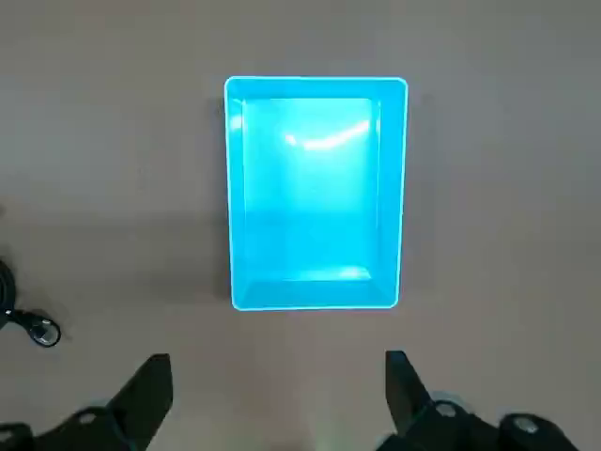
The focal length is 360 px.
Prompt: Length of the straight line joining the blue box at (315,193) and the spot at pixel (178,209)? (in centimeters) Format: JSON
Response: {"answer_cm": 22}

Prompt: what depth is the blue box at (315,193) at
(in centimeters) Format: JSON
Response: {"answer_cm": 59}

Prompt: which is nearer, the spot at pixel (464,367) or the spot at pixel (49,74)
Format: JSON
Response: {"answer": "spot at pixel (49,74)"}

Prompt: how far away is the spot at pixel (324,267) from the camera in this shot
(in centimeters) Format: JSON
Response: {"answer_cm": 62}

